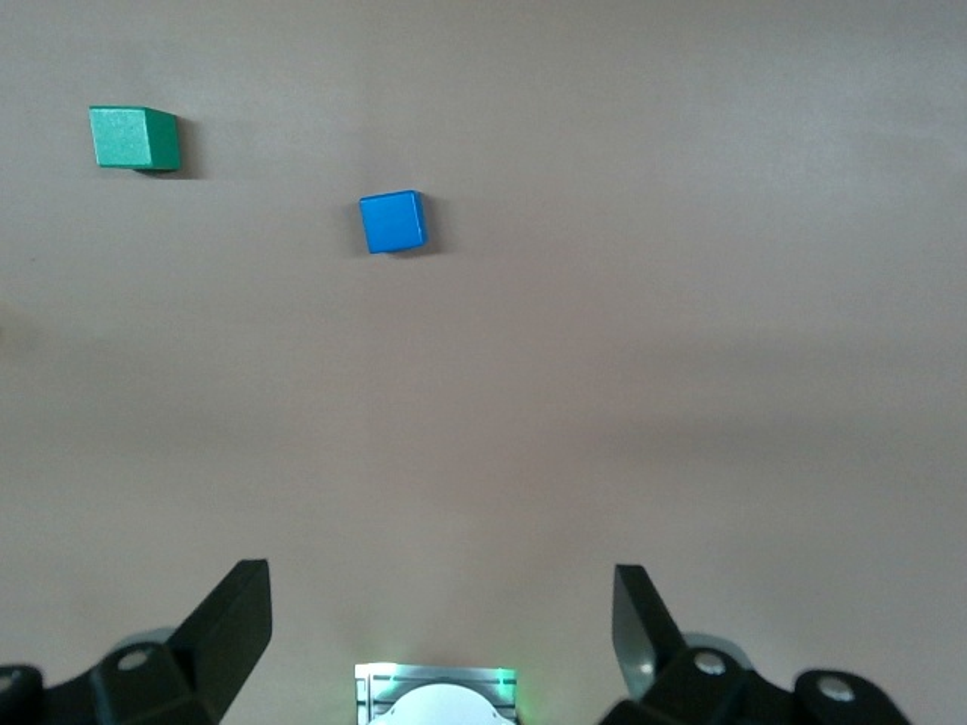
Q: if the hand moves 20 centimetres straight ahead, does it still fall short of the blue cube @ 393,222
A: Yes
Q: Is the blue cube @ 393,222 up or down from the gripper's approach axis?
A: Up
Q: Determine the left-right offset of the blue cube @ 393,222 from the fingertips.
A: Left by 6.9 centimetres
